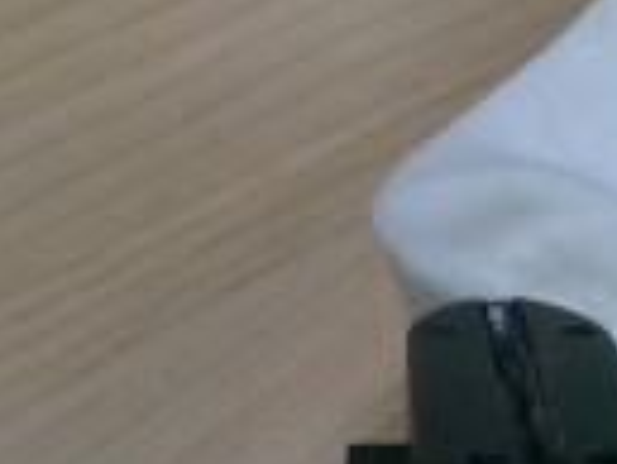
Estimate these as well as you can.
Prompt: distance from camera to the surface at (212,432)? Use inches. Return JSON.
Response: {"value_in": 6.7}

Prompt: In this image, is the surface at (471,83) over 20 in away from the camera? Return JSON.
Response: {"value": false}

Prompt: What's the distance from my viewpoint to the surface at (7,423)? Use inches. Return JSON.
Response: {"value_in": 6.7}

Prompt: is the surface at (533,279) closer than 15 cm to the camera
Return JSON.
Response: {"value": true}

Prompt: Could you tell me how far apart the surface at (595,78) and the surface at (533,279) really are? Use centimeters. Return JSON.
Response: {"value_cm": 3.1}

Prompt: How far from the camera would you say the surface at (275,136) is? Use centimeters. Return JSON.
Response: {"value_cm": 20.3}

